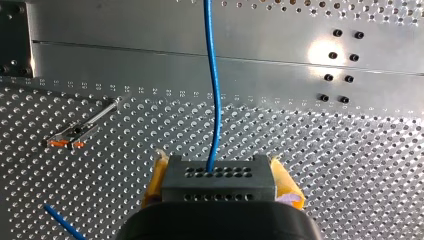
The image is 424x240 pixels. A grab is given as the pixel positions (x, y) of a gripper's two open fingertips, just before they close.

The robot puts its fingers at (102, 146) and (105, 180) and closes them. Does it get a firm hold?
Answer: No

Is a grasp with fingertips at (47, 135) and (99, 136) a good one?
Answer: Yes

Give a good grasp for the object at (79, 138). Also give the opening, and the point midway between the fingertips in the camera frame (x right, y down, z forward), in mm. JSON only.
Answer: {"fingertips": [[41, 130], [104, 135]], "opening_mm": 64, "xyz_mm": [-146, 5, 315]}

